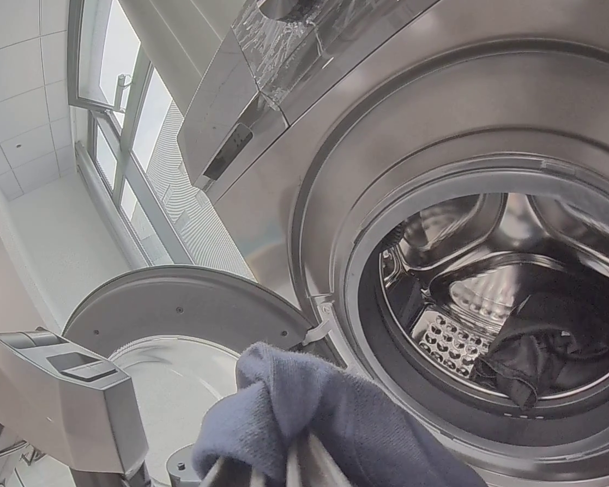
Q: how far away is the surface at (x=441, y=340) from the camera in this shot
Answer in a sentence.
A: The depth is 513 millimetres.
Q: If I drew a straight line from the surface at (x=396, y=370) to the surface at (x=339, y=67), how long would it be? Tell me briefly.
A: 332 millimetres or so.
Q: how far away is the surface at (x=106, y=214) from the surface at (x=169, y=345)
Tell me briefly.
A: About 3812 millimetres, straight-line.
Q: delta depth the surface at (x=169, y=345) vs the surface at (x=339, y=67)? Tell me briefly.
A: 117 millimetres farther.
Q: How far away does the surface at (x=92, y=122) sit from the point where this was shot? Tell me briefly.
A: About 2682 millimetres.
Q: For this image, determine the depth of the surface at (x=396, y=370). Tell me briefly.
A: Roughly 332 millimetres from the viewpoint.
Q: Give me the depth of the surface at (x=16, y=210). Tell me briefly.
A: 2624 millimetres from the camera.
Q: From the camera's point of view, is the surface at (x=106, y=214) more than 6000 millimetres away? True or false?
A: false
